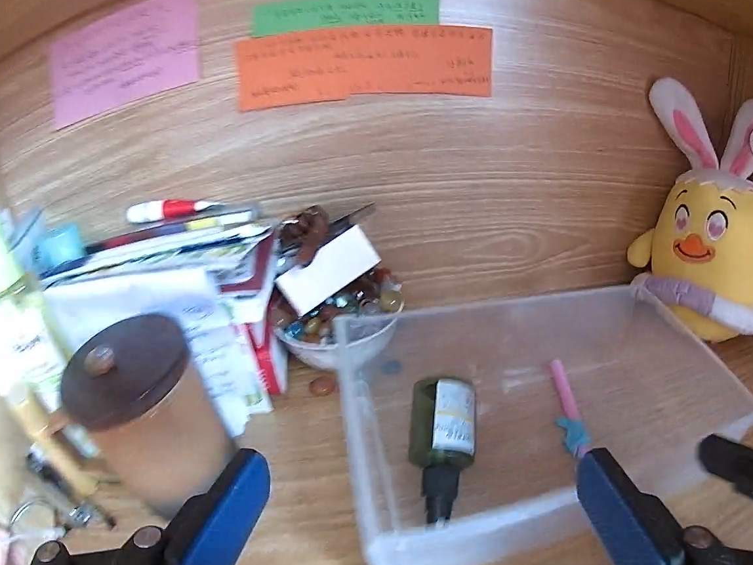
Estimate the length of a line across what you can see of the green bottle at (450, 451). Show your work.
Real size ~ 4.0 cm
Edges: (408, 448), (474, 453)
Size in the image = sqrt((474 - 408)**2 + (453 - 448)**2) = 66 px
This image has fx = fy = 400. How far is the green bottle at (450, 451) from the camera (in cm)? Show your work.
Depth = focal length * real size / size in the image = 400 * 4.0 / 66 = 24.2 cm
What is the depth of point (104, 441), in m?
0.154
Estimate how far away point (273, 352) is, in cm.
28.2
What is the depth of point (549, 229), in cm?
39.0
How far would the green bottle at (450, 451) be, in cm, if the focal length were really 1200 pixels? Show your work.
Depth = focal length * real size / size in the image = 1200 * 4.0 / 66 = 72.7 cm
